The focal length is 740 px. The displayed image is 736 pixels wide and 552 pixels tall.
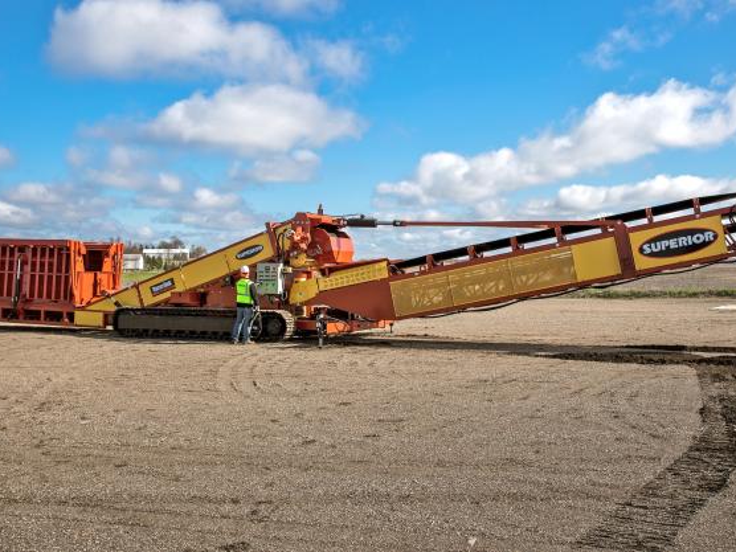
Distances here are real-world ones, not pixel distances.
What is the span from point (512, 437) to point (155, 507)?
324 centimetres

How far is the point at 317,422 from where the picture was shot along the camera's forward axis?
24.6ft

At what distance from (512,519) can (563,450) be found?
1.74m

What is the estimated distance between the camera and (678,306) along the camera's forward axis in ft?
87.7

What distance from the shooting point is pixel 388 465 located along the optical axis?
19.3 feet

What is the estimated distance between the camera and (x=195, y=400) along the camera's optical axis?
349 inches

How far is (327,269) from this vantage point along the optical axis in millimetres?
15710

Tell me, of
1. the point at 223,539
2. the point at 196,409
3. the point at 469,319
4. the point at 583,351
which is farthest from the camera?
the point at 469,319

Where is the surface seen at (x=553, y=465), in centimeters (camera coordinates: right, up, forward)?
(147, -150, 576)

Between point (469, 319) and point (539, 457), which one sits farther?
point (469, 319)

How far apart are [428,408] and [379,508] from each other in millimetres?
3374

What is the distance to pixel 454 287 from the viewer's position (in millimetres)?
14071

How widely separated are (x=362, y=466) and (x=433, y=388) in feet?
12.4

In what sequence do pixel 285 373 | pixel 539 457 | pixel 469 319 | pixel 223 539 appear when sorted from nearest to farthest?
1. pixel 223 539
2. pixel 539 457
3. pixel 285 373
4. pixel 469 319

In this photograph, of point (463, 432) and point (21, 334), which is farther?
point (21, 334)

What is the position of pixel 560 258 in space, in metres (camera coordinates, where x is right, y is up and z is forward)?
(3.48, 0.31, 13.15)

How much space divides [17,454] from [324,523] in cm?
321

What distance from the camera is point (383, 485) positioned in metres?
5.38

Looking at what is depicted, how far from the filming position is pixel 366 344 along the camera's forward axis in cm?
1506

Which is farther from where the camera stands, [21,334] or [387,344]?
[21,334]

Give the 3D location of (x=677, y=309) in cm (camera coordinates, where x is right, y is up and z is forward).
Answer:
(1084, -116, 2531)

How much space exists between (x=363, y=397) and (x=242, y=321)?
270 inches

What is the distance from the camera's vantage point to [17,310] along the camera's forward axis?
1801cm
